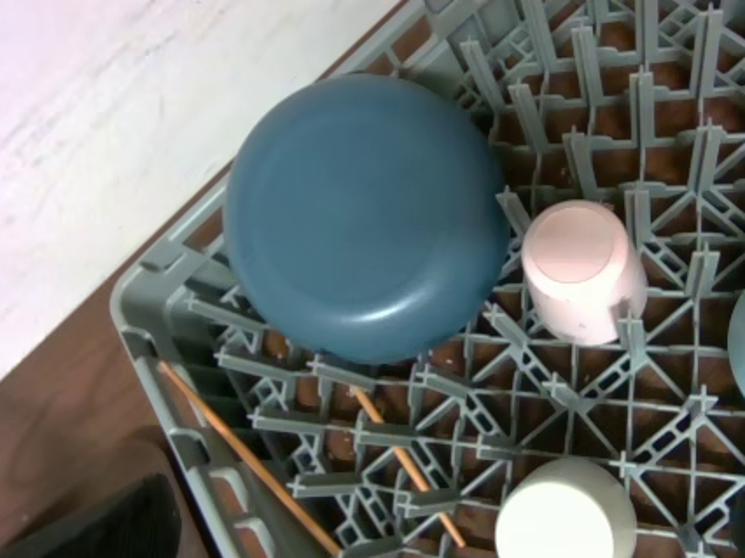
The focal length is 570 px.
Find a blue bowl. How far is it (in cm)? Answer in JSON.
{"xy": [366, 224], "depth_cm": 35.1}
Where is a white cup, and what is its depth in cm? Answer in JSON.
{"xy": [567, 515], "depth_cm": 27.3}
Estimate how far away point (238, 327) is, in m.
0.471
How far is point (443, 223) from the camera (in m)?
0.346
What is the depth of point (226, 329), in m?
0.485
